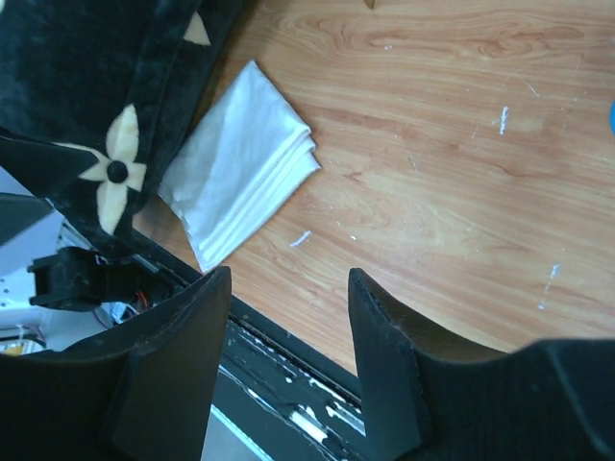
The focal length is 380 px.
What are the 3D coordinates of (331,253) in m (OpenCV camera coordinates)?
(0.030, 0.029, 0.434)

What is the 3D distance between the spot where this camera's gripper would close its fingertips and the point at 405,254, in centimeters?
26.0

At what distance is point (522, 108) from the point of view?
338 mm

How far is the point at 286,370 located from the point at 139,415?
0.409m

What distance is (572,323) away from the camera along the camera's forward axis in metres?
0.302

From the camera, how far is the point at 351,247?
42.0cm

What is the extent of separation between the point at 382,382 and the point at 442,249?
0.995 feet

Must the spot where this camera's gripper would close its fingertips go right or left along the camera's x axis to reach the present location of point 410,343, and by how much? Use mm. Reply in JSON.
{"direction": "right", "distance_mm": 28}

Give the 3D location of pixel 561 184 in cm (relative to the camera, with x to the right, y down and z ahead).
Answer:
(21.9, -3.7, 31.5)

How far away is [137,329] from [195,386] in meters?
0.027

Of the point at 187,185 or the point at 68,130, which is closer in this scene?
the point at 68,130

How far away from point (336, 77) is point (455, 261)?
0.259m

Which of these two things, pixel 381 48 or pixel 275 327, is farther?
pixel 275 327

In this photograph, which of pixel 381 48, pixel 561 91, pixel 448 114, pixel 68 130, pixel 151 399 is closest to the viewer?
pixel 151 399

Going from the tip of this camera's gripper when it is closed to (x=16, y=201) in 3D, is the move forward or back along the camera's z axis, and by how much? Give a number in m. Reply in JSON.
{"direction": "forward", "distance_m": 0.109}

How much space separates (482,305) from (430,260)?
0.063 m

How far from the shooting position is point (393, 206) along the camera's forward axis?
39.7cm

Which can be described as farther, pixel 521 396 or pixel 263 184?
pixel 263 184

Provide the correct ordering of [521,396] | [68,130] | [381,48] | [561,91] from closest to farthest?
1. [521,396]
2. [561,91]
3. [381,48]
4. [68,130]

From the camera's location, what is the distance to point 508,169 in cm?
33.9

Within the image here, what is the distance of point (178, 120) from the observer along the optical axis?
52.6 cm

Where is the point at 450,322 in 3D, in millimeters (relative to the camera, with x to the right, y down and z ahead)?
(138, 90, 354)

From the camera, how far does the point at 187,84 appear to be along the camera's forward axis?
51.3 centimetres

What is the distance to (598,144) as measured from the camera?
0.998 ft

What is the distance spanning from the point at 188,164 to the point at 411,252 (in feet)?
1.153

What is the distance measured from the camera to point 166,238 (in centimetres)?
60.4

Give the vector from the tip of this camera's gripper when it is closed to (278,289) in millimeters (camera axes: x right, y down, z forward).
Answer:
(-27, 58, 321)
